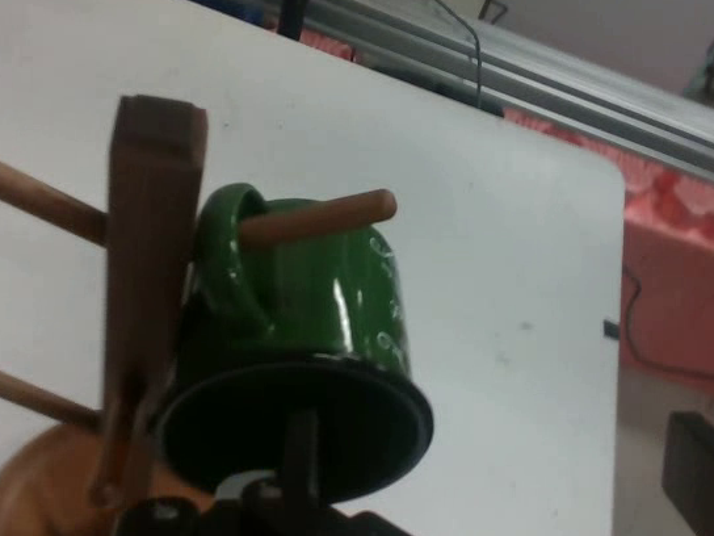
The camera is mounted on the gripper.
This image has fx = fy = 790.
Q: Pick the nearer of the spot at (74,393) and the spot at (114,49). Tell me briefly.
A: Pretty sure it's the spot at (74,393).
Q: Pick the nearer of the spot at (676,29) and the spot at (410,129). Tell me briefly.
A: Pretty sure it's the spot at (410,129).
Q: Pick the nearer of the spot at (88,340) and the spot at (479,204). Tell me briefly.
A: Pretty sure it's the spot at (88,340).
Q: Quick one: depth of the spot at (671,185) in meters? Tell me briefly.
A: The spot at (671,185) sits about 1.170 meters away.
